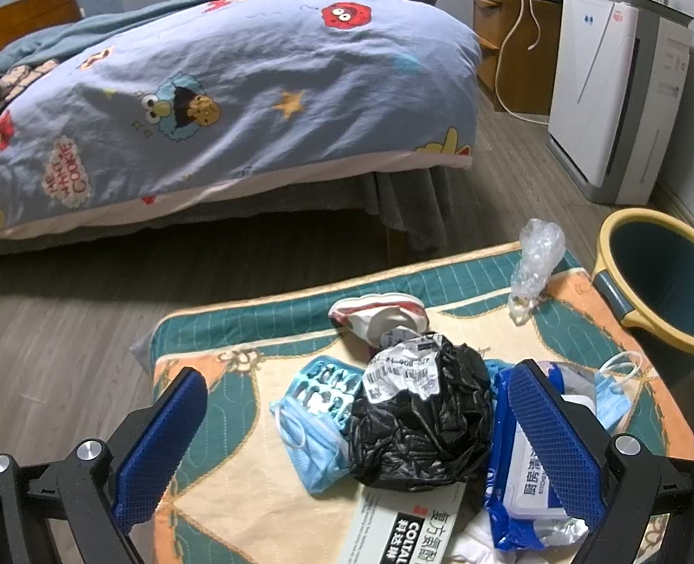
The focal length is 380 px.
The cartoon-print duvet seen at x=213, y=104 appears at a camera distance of 53 cm.
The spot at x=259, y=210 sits 68 cm from the camera.
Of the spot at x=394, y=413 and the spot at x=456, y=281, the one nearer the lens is the spot at x=394, y=413.
